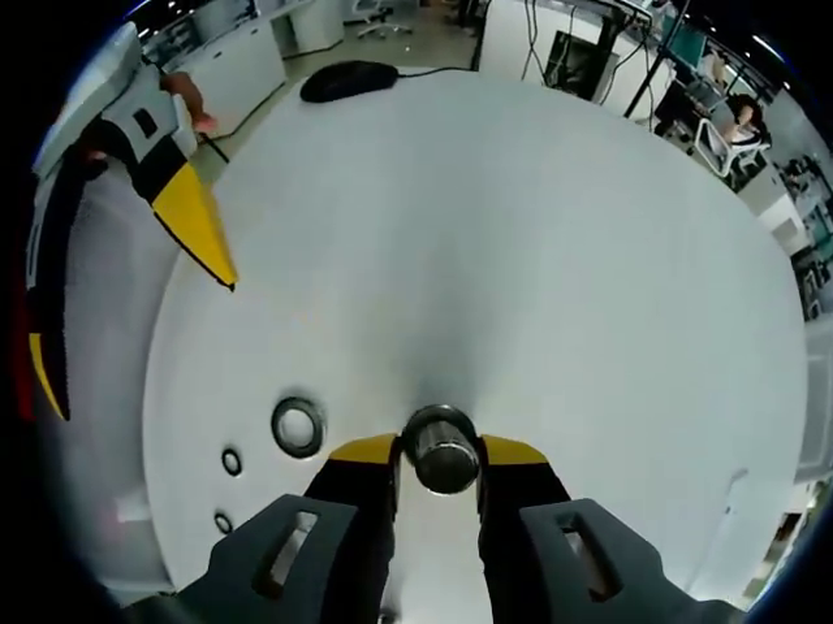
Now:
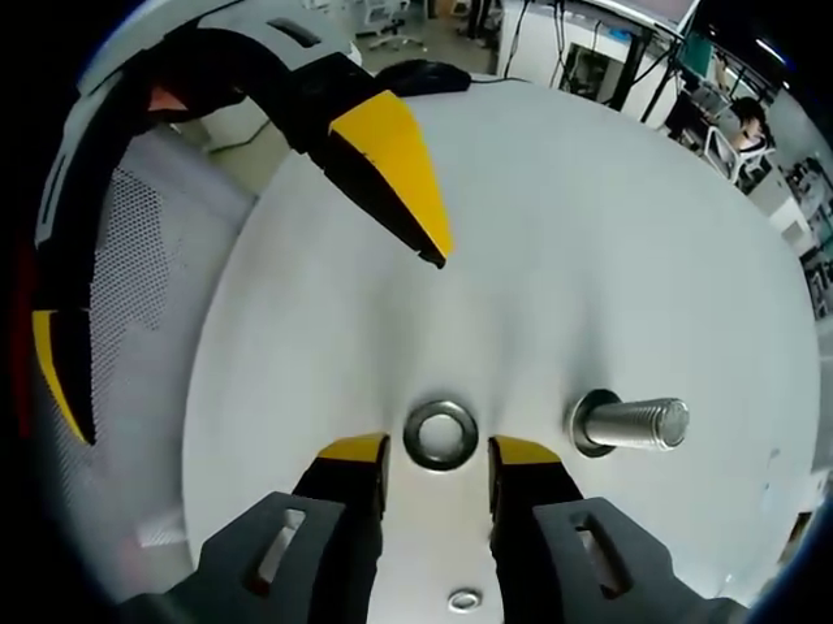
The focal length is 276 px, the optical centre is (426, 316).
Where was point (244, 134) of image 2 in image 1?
[228, 126]
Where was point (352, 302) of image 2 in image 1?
[244, 310]
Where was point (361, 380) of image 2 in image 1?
[245, 375]
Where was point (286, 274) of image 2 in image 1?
[206, 286]
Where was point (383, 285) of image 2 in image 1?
[266, 295]
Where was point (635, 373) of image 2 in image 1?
[512, 388]
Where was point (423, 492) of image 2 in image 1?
[288, 473]
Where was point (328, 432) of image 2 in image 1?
[226, 416]
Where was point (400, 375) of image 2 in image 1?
[271, 373]
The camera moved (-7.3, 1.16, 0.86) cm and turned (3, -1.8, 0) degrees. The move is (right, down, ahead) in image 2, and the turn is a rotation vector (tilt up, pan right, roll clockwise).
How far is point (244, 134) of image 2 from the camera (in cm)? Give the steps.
Same point in image 1: (228, 126)
Lens distortion: too large to triangulate
Depth by eye ≈ 138.1 cm
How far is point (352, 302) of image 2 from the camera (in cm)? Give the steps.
Same point in image 1: (244, 310)
Lens distortion: too large to triangulate
Depth by eye ≈ 14.6 cm
